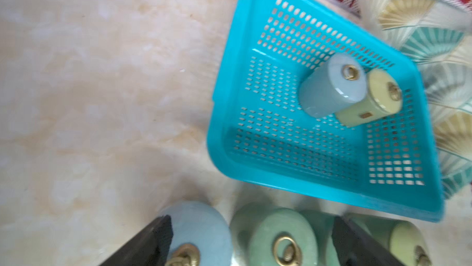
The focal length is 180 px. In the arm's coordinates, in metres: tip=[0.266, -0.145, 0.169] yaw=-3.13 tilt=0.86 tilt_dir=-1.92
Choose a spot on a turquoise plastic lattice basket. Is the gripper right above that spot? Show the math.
Turquoise plastic lattice basket: at (371, 165)
Spot straight below the gripper: (220, 211)
Error right in the image ≈ 0.313 m
Error up in the image ≈ 0.056 m
Image right, in the arm's axes = (cos(yaw), sin(yaw)) = (cos(-3.13), sin(-3.13)) = (-1.000, -0.012)
Image up, in the arm's axes = (-sin(yaw), cos(yaw)) = (0.012, -1.000)
Move = error right × image right + error up × image up = 0.313 × (-1.000, -0.012) + 0.056 × (0.012, -1.000) = (-0.312, -0.060) m
New position = tip + move = (0.266, -0.145) + (-0.312, -0.060) = (-0.046, -0.205) m
Length of the move = √((-0.312)² + (-0.060)²) = 0.318 m
Lined up (within 0.02 m)? 0.318 ≥ 0.02, so no
